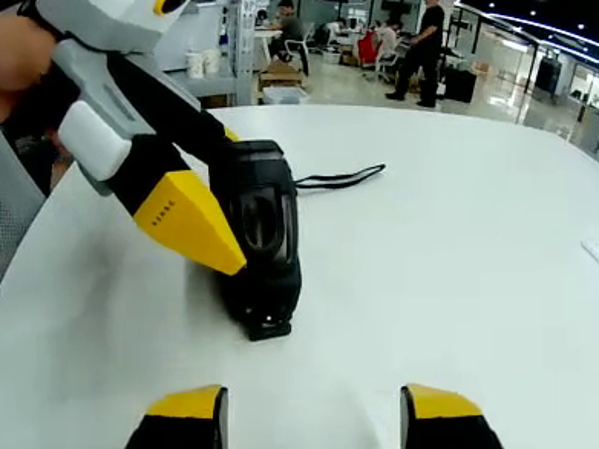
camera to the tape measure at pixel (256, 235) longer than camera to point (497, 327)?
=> Nope.
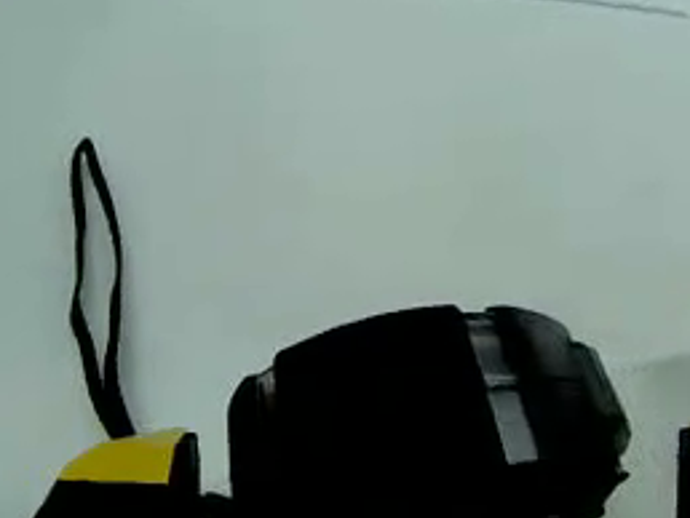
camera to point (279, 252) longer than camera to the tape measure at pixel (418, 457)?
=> Yep.
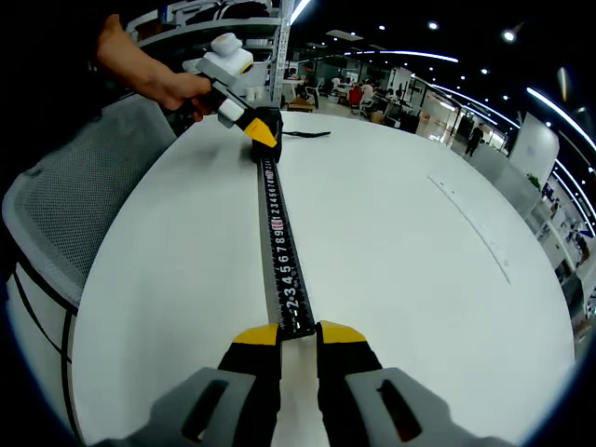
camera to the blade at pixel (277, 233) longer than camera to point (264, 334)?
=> Yep.
